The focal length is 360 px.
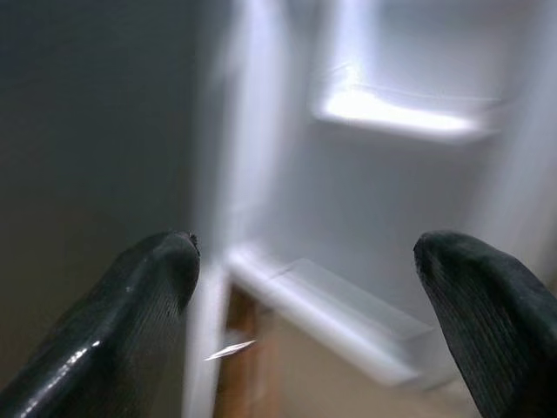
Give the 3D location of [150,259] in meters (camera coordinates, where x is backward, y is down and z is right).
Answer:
(-0.076, 0.011, -0.029)

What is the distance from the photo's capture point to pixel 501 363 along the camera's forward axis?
6.6 cm

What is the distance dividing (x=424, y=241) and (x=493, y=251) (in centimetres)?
2.3

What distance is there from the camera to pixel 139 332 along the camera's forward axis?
0.07 meters

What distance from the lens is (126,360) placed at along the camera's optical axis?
0.06 meters

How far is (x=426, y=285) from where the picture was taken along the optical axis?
0.333 ft

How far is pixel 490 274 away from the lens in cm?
7.1

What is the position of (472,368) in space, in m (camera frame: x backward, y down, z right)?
(-0.075, 0.034, 0.041)

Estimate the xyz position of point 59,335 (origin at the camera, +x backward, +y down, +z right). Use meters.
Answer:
(-0.060, 0.022, -0.038)

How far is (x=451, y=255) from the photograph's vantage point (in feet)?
0.28

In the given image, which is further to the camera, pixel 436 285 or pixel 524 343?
pixel 436 285

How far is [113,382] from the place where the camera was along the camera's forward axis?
2.37 inches

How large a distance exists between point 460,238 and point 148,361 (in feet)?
0.26

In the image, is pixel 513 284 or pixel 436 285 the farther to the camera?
pixel 436 285

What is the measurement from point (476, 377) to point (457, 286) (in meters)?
0.02

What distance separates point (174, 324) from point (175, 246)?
0.065ft

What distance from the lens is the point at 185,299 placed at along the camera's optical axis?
9.6 cm

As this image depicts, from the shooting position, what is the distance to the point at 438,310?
9.5 centimetres

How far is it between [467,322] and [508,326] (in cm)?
1.3

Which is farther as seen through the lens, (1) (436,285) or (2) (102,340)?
(1) (436,285)

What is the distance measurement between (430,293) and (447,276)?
1.6 centimetres
